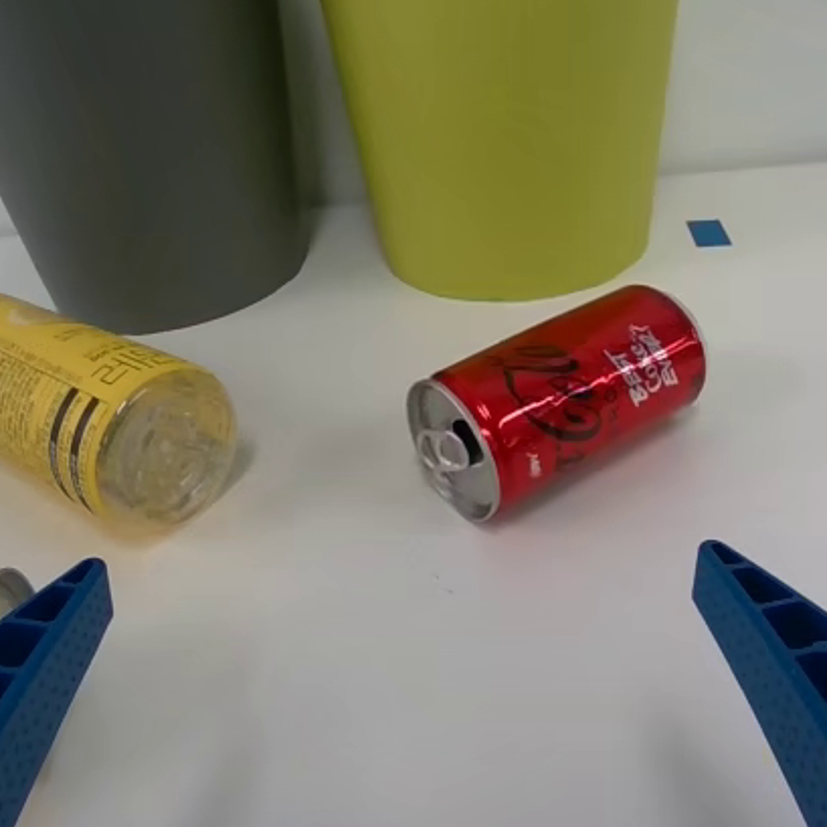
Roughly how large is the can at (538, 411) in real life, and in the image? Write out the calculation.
True span ≈ 11.2 cm
Opposite edges: (424, 468), (697, 332)
Apparent span = √((697 - 424)² + (468 - 332)²) = 305 px
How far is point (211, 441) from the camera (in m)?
0.298
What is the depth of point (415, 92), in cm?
36.9
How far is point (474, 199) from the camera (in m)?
0.391
